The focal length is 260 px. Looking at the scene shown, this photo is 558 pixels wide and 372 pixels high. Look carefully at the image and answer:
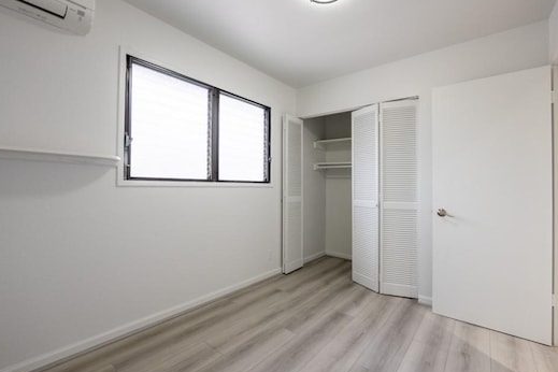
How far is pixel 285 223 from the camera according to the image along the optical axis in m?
3.50

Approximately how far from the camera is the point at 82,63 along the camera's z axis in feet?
6.24

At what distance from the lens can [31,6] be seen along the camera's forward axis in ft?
5.24

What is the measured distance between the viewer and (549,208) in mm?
1897

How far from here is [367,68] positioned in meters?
3.13

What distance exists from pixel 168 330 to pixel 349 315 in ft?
5.25

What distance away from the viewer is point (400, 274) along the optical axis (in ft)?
9.02

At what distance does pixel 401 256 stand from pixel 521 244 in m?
1.02

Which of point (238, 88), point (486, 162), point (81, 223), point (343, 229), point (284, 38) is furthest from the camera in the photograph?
point (343, 229)

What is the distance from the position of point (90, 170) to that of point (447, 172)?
9.71 feet

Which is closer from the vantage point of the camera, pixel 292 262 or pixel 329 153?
pixel 292 262

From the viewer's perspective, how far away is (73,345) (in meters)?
1.74

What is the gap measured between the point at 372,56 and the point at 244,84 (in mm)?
1452

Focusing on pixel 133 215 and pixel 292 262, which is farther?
pixel 292 262

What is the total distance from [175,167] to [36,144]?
965mm

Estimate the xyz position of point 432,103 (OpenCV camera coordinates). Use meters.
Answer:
(1.48, -0.78, 2.49)

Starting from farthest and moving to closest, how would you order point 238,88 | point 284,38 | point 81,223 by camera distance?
point 238,88 > point 284,38 > point 81,223

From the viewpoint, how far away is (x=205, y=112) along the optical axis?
2755 mm

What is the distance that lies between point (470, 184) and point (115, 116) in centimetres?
299

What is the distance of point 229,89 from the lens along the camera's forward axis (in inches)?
116

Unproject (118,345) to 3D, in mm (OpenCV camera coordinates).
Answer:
(-1200, 1206, 1872)

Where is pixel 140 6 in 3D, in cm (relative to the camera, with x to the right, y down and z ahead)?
(-111, -143, 221)

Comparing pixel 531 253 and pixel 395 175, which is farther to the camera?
pixel 395 175
